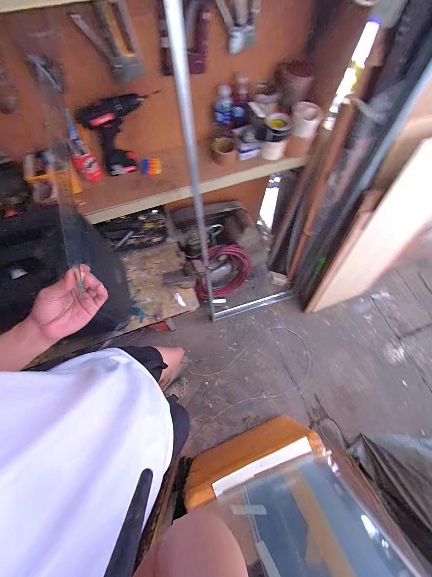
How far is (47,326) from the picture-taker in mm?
336

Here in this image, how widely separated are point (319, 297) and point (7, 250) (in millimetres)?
1508

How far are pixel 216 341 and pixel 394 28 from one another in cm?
135.5

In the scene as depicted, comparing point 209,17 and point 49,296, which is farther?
point 209,17

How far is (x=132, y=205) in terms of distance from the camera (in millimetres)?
780

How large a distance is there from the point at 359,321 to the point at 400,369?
1.167 ft

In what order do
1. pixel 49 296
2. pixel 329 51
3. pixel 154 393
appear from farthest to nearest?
pixel 329 51 → pixel 154 393 → pixel 49 296

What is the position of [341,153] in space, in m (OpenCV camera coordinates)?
(0.426, -0.458, 0.743)

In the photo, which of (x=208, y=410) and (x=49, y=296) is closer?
(x=49, y=296)

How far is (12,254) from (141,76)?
2.533 feet

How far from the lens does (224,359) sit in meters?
1.356

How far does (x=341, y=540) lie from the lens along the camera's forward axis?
749mm

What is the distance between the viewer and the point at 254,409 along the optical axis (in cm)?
124.6

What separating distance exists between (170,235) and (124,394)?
61.5cm

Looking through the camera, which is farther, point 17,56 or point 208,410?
point 208,410

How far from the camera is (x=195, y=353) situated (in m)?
1.378

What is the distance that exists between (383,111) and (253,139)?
37.2 centimetres

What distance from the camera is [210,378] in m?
1.326

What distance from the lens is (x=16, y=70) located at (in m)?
0.544

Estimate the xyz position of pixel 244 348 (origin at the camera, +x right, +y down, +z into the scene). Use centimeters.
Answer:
(17.7, 37.6, 136.9)

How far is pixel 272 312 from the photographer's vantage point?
1.448 m

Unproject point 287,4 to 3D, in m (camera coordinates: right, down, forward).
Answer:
(0.186, -0.735, 0.567)

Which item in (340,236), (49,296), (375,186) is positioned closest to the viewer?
(49,296)
